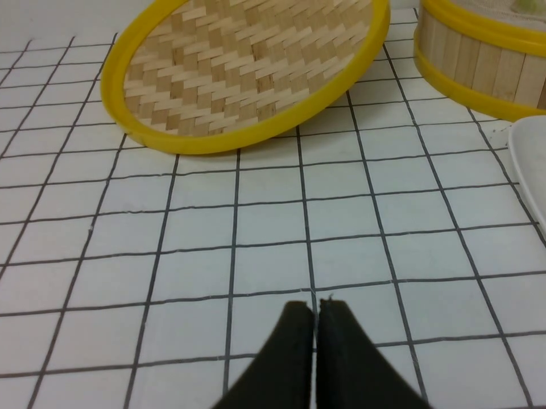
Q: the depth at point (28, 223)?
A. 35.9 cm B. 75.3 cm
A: A
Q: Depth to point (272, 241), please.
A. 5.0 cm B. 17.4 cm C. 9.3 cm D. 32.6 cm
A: D
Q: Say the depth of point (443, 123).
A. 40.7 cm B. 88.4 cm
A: A
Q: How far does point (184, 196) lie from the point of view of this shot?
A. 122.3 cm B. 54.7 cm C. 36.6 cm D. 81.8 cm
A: C
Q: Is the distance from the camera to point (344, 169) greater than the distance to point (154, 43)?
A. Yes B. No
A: B
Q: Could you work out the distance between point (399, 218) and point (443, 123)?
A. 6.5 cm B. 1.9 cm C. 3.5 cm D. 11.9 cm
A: D
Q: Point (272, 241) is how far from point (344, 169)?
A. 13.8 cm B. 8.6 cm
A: B
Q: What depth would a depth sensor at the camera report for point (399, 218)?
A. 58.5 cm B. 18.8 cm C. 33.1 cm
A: C
